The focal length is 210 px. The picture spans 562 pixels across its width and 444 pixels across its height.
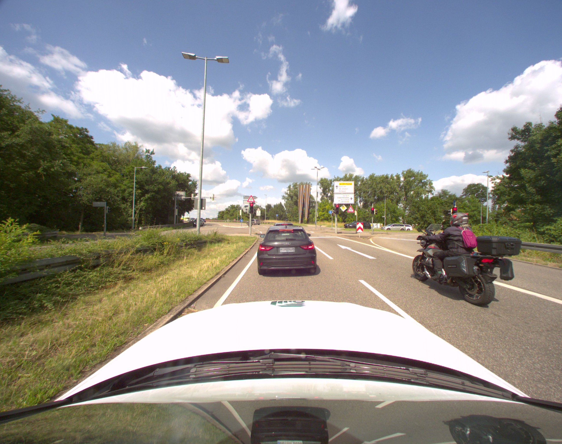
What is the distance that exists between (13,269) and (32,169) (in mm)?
18233

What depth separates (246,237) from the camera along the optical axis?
723 inches

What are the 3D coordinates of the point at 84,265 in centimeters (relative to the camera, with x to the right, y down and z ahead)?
(-404, 88, 423)

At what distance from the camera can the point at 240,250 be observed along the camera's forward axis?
1030 cm

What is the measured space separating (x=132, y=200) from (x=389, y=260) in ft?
121

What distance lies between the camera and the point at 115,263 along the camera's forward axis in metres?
4.89

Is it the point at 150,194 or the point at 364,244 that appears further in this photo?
the point at 150,194

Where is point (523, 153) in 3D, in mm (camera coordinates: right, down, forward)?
(23334, -6507, 20558)

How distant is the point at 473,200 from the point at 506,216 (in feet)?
60.2

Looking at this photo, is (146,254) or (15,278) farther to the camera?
(146,254)

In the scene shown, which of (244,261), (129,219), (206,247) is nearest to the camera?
(244,261)

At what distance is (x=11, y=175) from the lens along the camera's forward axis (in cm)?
1335

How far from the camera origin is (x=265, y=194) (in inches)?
2384

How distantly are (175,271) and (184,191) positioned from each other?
140ft

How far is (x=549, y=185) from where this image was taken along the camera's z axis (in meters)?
16.8

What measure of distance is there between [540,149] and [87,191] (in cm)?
4271

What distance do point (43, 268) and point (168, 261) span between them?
121 inches

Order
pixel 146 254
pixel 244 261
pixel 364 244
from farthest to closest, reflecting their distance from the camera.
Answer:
pixel 364 244 > pixel 244 261 > pixel 146 254

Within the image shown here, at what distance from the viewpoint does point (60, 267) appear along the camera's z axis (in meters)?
3.81

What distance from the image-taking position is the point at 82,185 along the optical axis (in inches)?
853

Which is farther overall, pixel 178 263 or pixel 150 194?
pixel 150 194

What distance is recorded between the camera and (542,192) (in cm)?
1749

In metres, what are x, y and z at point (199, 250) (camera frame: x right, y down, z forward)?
(-3.84, 1.35, 9.47)
